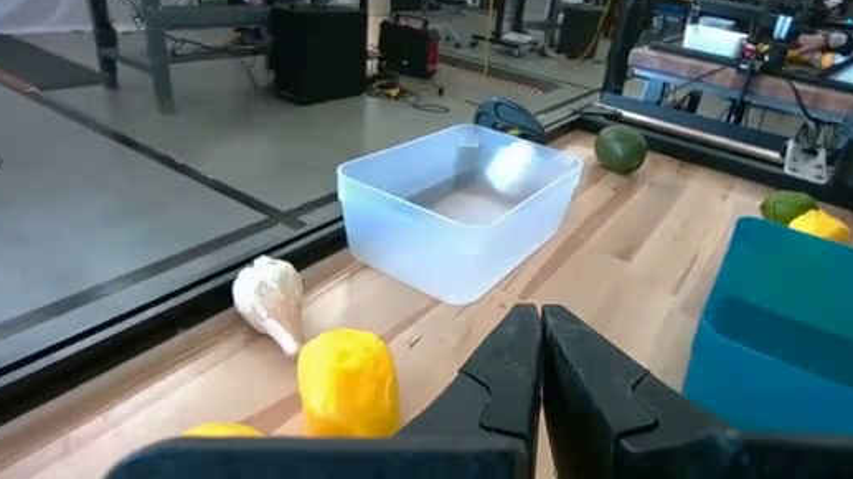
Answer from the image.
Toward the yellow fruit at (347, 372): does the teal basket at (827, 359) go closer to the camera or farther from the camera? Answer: Closer
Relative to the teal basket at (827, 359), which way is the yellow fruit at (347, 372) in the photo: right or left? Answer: Left
